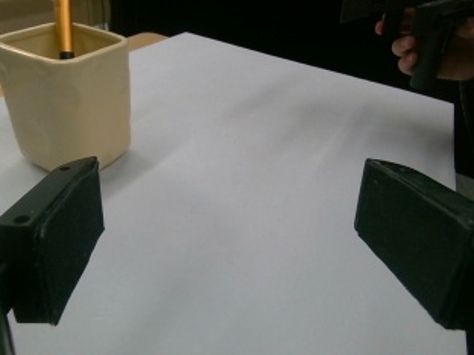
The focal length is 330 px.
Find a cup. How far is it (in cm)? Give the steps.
Pixel: (67, 96)
Opposite edges: (5, 97), (129, 94)
Size in the image = sqrt((129 - 5)^2 + (97 - 94)^2) = 124 px
Actual size: about 9.8 cm
Depth = focal length * actual size / size in the image = 330 * 9.8 / 124 = 26.1 cm
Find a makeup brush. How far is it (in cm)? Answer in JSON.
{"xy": [64, 18], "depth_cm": 28.4}
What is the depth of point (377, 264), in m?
0.254
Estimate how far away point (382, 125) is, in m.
0.432
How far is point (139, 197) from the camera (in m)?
0.288
